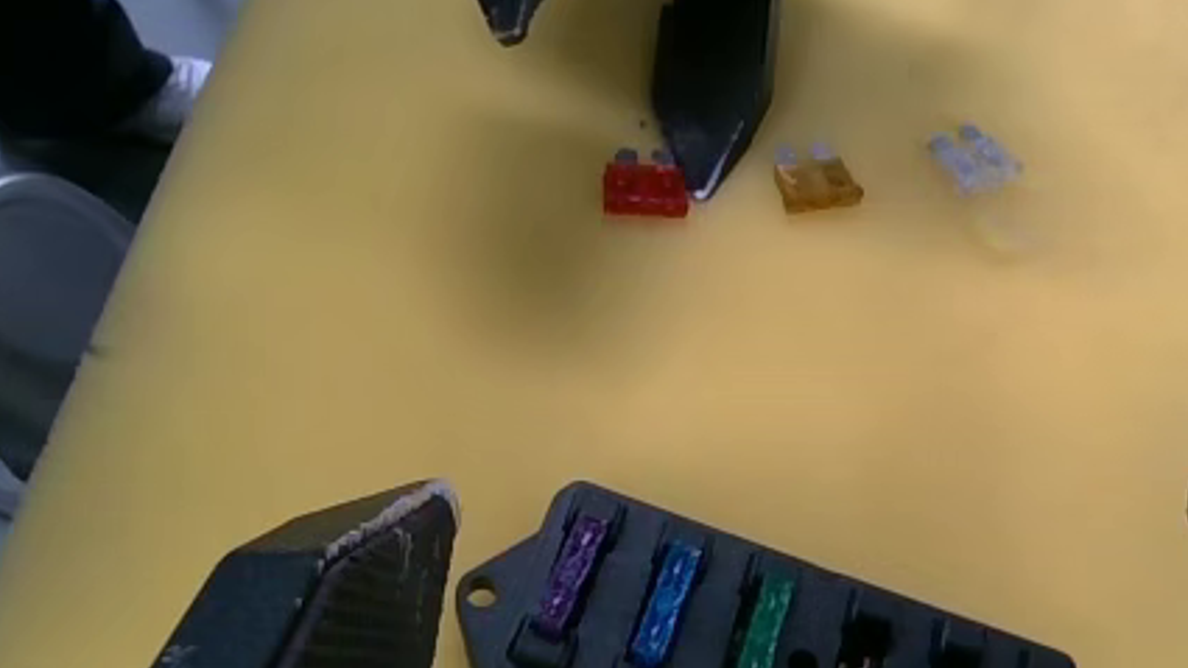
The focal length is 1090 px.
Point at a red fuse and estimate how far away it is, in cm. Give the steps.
Position in the image: (638, 185)
Endpoints: (604, 180), (682, 185)
Size in the image = √((682 - 604)² + (185 - 180)²) = 78 px
Actual size ≈ 1.7 cm
Depth = focal length × actual size / size in the image = 1090 × 1.7 / 78 = 23.8 cm
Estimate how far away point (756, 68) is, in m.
0.244
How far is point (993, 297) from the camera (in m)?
0.245
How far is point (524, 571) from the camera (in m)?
0.184
